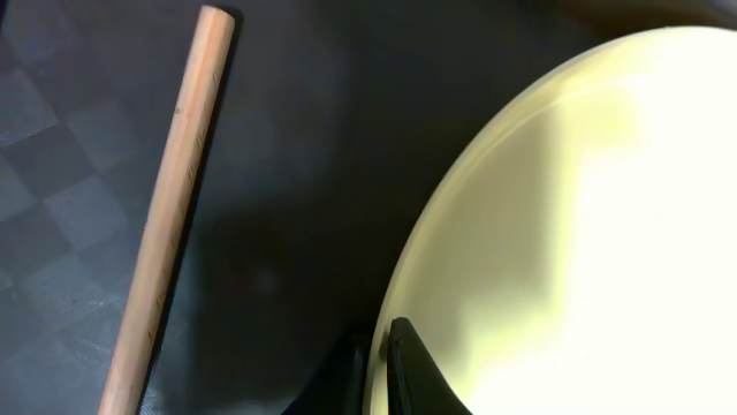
The z-distance from the camera to the surface at (419, 63) is 0.093 metres.
The camera depth at the surface at (622, 197) is 0.114 metres.
In this image, the depth of the surface at (542, 51) is roughly 0.103 metres.
Comparing the surface at (266, 194) and the surface at (542, 161), the smaller distance from the camera belongs to the surface at (266, 194).
The range from the camera to the surface at (310, 258) is 0.090 metres.
The surface at (533, 102) lies at roughly 0.102 metres from the camera.
The 3D distance between the surface at (310, 258) and the surface at (266, 194) comes to 0.018 metres.
